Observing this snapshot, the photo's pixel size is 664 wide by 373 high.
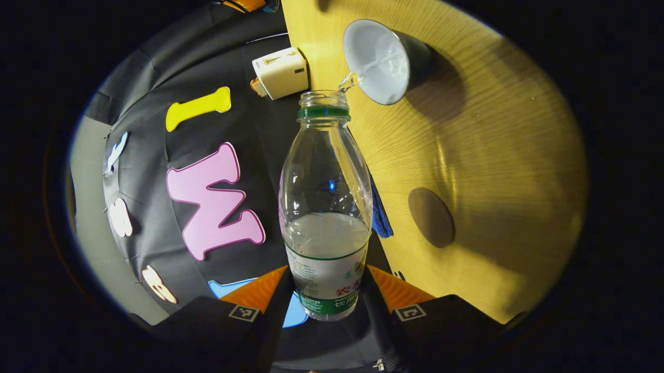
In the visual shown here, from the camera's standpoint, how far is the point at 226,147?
0.471 meters

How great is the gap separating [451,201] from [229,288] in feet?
2.021

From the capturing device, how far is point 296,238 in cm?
9.3

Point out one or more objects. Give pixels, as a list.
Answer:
- wooden worktop (495,154)
- water bottle (325,207)
- round brown coaster (431,217)
- open teacup (378,61)

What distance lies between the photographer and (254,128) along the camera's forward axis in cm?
50.6

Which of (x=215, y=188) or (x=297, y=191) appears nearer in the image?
(x=297, y=191)

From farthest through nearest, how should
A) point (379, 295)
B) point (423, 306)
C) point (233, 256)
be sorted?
point (233, 256), point (379, 295), point (423, 306)

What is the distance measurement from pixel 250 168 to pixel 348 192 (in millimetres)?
470

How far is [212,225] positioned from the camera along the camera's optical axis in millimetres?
420

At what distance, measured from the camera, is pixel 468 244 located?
131mm

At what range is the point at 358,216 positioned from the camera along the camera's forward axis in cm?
9.6

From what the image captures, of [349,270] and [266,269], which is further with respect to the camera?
[266,269]

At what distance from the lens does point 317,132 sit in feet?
0.296

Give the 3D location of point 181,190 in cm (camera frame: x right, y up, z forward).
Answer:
(-49.9, -1.1, 41.8)

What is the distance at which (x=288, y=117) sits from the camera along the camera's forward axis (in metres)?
0.543

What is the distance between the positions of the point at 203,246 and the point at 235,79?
0.733 metres

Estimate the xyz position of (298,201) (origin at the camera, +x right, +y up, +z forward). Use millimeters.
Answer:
(-18, -9, 91)

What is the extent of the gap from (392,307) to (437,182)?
14.4 centimetres
